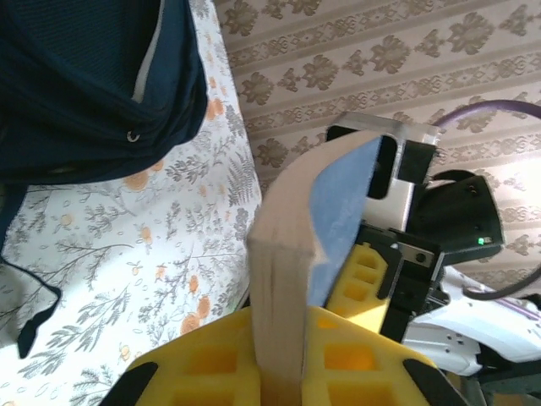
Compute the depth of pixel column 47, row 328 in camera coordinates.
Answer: 24.0cm
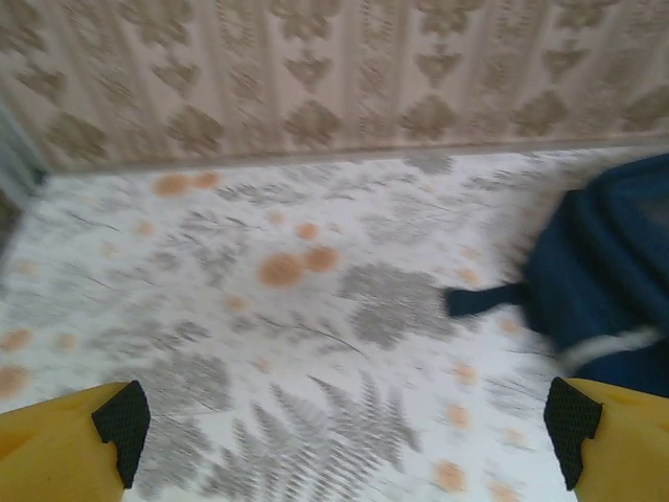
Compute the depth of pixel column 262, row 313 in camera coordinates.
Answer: 36.4cm
